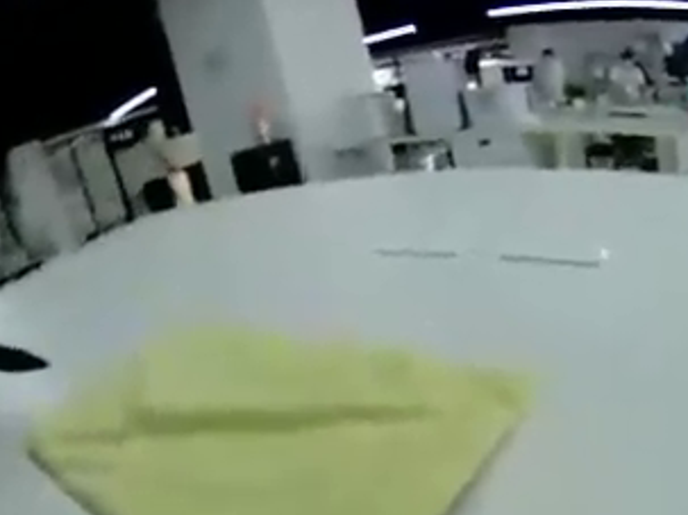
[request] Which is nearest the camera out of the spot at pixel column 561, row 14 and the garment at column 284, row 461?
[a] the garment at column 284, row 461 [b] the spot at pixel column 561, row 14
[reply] a
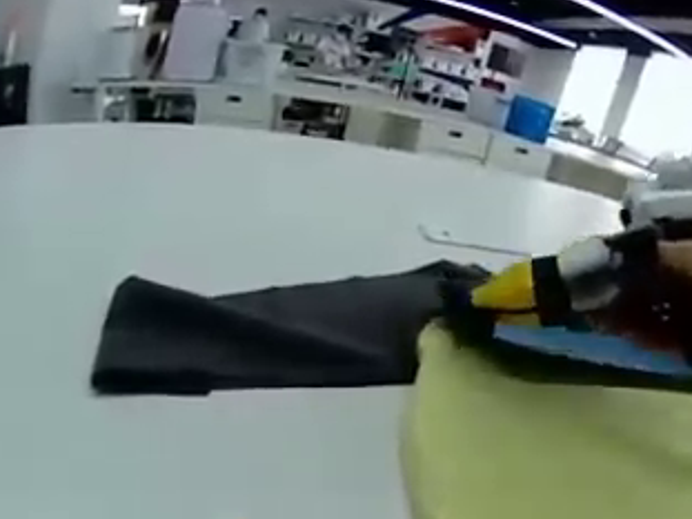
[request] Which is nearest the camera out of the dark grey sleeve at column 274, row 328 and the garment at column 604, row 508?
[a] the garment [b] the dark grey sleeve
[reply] a
